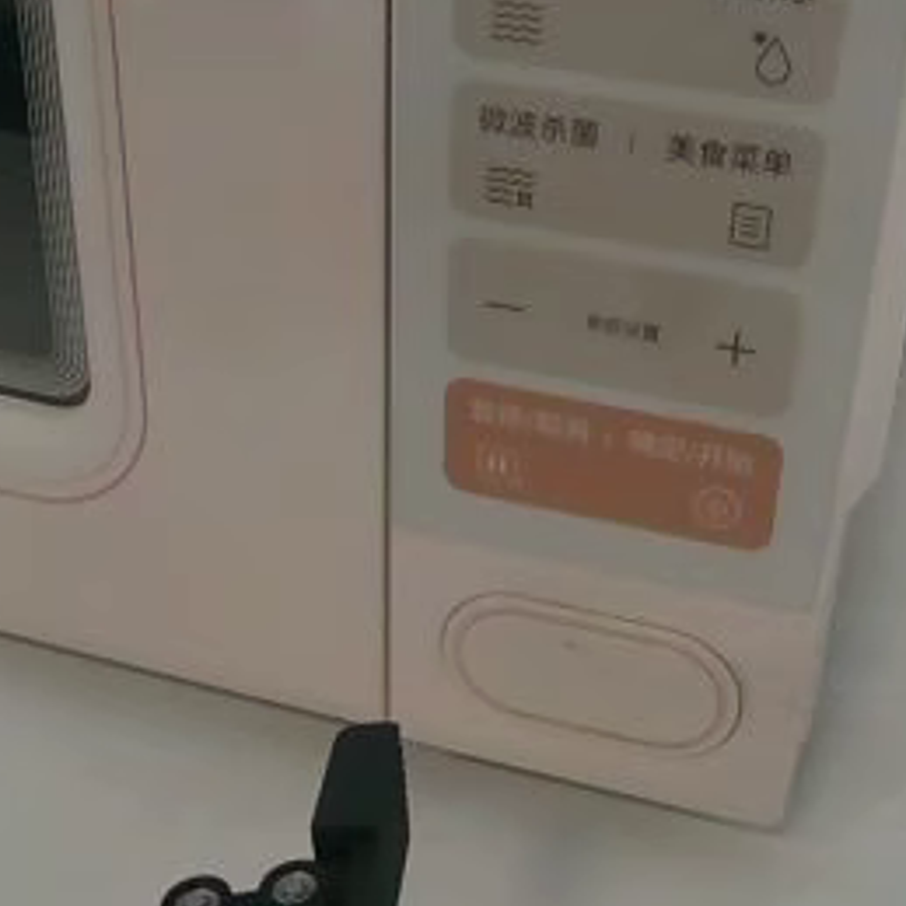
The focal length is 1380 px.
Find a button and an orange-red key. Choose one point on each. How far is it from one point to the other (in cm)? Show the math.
Button: pixel (599, 673), depth ≈ 25.1 cm
Orange-red key: pixel (610, 463), depth ≈ 23.1 cm
Gap in the image plane ≈ 4.1 cm
Depth gap = 25.1 - 23.1 = 2.0 cm
Total distance = √(gap in the image plane² + depth gap²) = √(4.1² + 2.0²) = 4.6 cm
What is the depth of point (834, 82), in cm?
19.6
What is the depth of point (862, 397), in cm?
22.5
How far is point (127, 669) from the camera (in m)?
0.301
